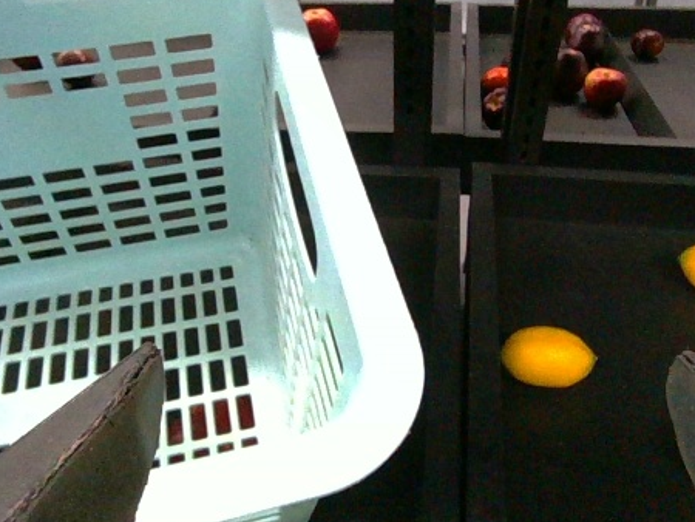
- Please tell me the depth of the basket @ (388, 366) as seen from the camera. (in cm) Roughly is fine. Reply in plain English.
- The camera is separated from the basket @ (388, 366) by 18cm.
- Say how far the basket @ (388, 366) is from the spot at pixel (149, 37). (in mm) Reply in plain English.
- The direct distance between the basket @ (388, 366) and the spot at pixel (149, 37) works out to 243mm.
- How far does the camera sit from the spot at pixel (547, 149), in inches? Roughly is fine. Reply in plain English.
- The spot at pixel (547, 149) lies at roughly 35in from the camera.
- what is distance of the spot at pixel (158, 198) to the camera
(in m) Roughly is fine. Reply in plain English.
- Looking through the camera, the spot at pixel (158, 198) is about 0.41m away.
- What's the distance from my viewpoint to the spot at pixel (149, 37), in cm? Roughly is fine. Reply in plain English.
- The depth of the spot at pixel (149, 37) is 33cm.
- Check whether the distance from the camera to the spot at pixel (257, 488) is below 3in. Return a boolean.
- False
